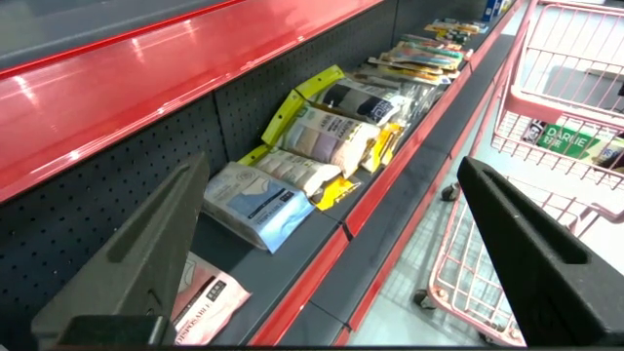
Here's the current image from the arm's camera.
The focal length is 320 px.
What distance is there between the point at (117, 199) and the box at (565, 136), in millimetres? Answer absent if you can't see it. 727 mm
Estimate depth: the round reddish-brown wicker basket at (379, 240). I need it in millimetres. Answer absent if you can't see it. absent
